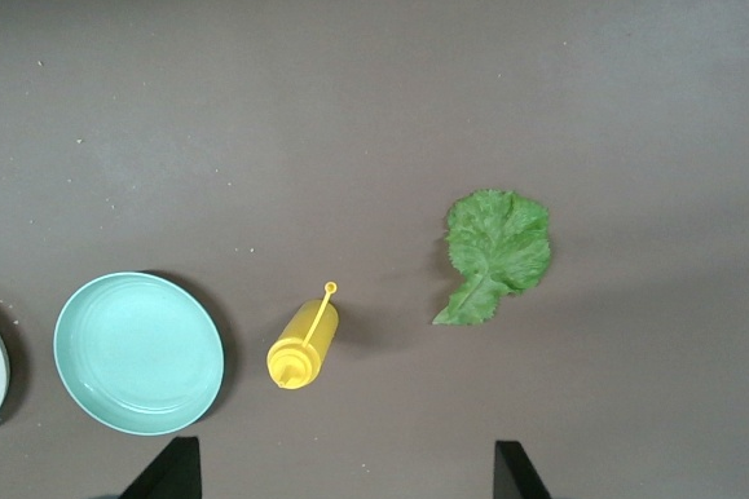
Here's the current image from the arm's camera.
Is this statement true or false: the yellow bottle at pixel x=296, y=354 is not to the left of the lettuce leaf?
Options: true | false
false
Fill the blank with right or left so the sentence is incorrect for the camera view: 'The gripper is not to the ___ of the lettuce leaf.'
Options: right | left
left
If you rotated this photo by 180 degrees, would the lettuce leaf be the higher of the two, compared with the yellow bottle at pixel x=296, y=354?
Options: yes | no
no
